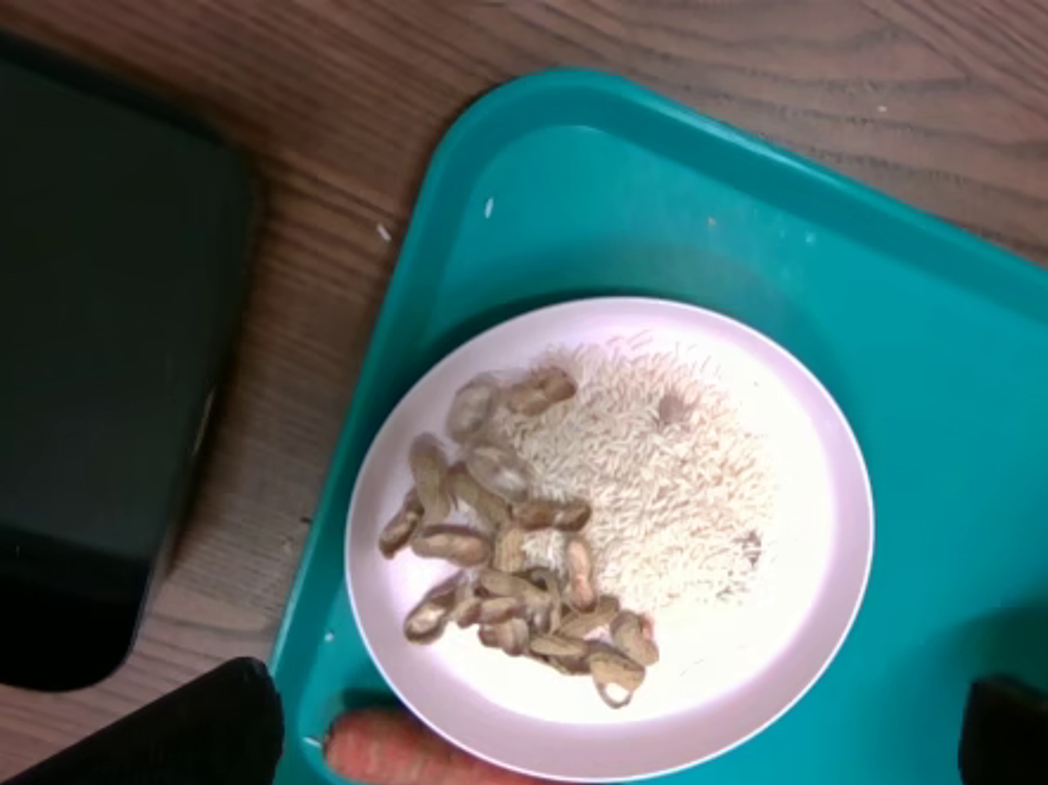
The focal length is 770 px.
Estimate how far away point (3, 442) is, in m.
0.26
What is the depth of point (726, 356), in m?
0.27
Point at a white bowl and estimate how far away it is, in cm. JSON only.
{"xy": [522, 715], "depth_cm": 29.7}
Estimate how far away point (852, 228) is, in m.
0.27
